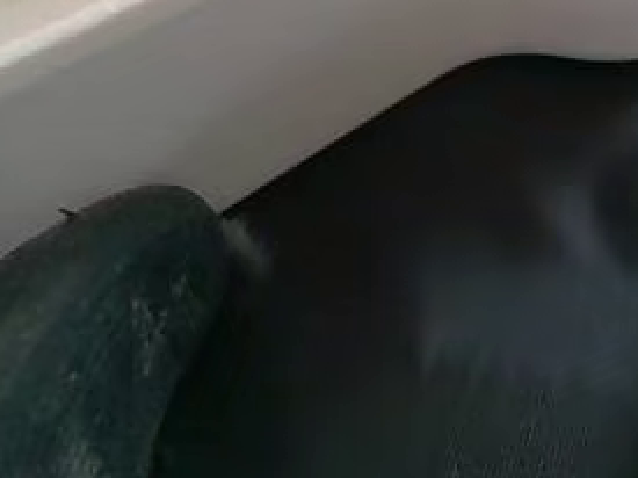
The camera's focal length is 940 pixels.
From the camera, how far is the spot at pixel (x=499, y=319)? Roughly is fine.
10 cm.

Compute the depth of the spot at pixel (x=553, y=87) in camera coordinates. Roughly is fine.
12 cm.

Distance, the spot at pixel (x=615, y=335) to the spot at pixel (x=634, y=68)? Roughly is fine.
4 cm.

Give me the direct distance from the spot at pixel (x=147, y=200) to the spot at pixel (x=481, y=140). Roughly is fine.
5 cm.

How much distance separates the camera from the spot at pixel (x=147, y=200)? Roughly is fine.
8 cm.

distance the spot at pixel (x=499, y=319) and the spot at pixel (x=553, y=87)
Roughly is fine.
4 cm.

